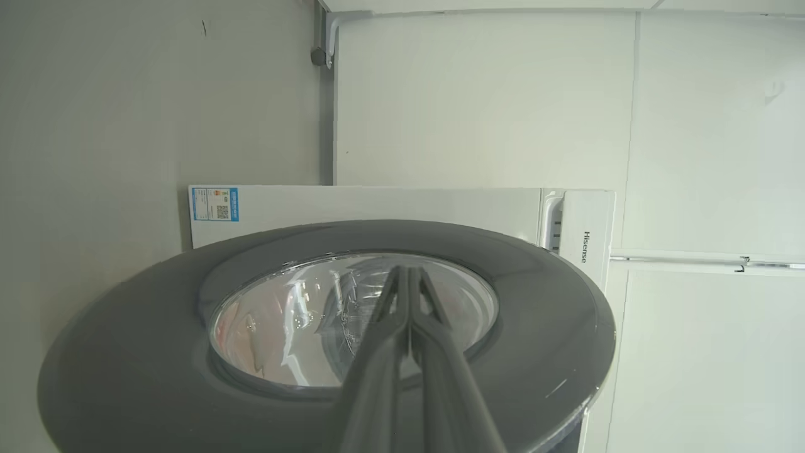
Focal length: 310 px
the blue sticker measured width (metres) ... 0.067
